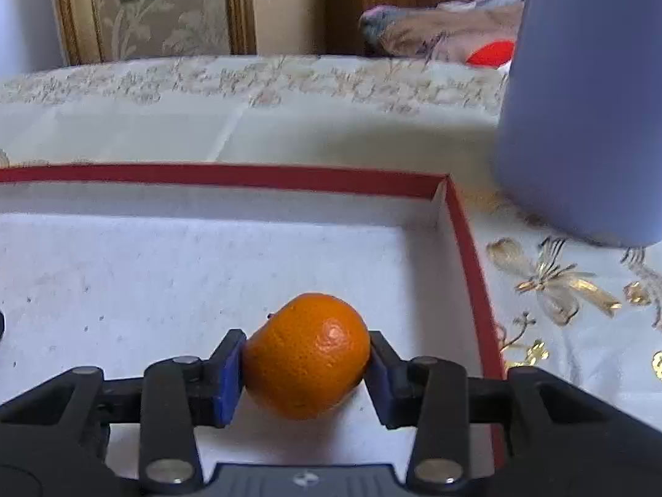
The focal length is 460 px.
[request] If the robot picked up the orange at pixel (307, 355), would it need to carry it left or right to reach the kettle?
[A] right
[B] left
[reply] [A] right
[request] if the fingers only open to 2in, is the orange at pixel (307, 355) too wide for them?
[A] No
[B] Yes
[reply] [A] No
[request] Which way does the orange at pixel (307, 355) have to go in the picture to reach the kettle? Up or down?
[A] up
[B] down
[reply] [A] up
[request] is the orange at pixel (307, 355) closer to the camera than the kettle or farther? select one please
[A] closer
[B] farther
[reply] [A] closer
